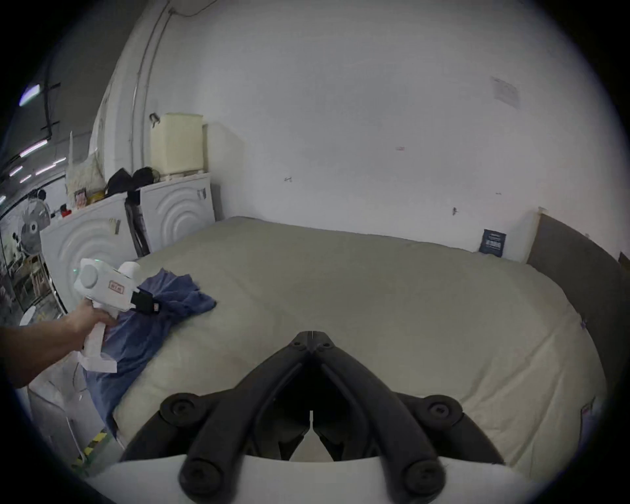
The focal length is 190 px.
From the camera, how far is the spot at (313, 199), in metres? approx. 1.070 metres
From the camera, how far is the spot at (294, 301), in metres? approx. 0.457 metres
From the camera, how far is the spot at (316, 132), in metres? approx. 0.898 metres
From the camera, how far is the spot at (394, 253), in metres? approx. 0.744 metres
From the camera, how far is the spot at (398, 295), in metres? approx. 0.475 metres
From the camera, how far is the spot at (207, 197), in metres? approx. 1.149 metres
